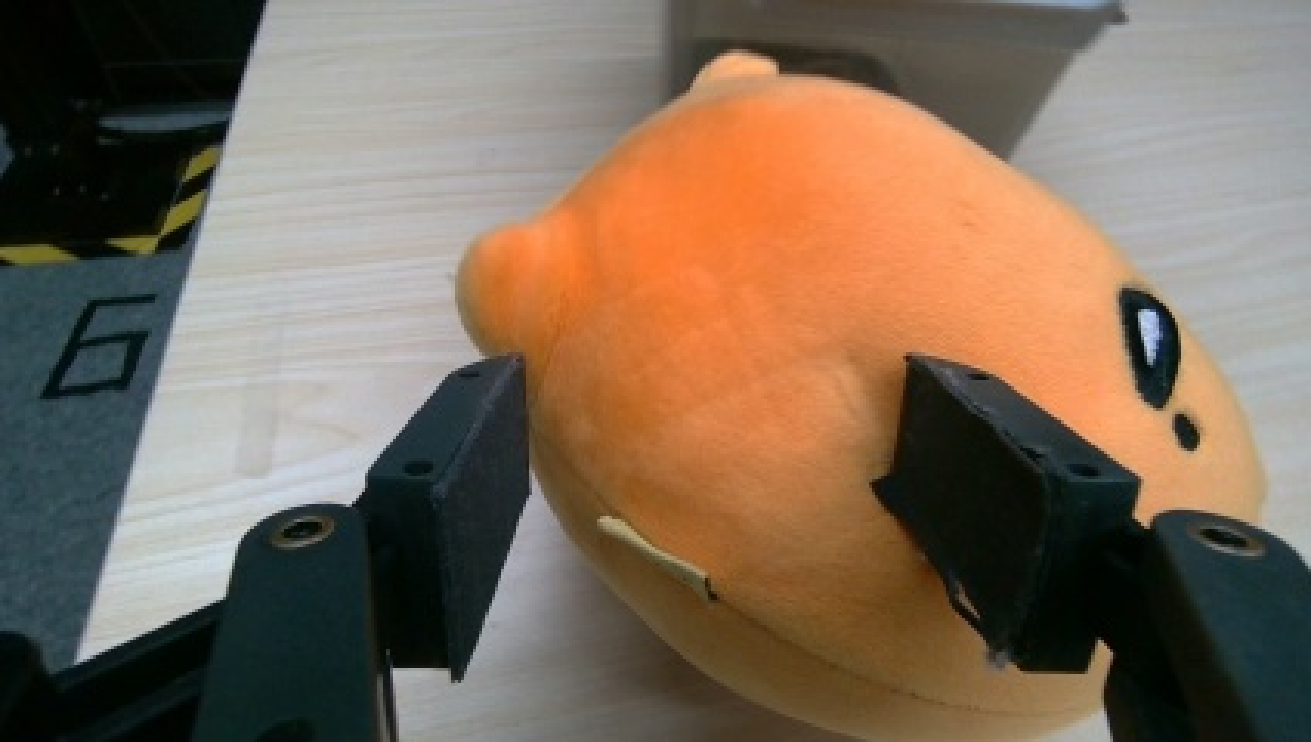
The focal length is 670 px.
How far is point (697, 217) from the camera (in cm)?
12.2
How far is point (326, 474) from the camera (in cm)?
19.1
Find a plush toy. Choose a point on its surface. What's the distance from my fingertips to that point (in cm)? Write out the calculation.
Where the fingertips would meet: pixel (712, 415), depth ≈ 11.4 cm
Plush toy: pixel (793, 239), depth ≈ 11.7 cm
Forward = object depth − fingertip depth = 11.7 − 11.4 = 0.3 cm
Right of the fingertips ≈ 1.4 cm
Down from the fingertips ≈ -3.0 cm
Straight-line distance = √(forward² + right² + down²) = √(0.3² + 1.4² + (-3.0)²) = 3.3 cm
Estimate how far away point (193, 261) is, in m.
0.245
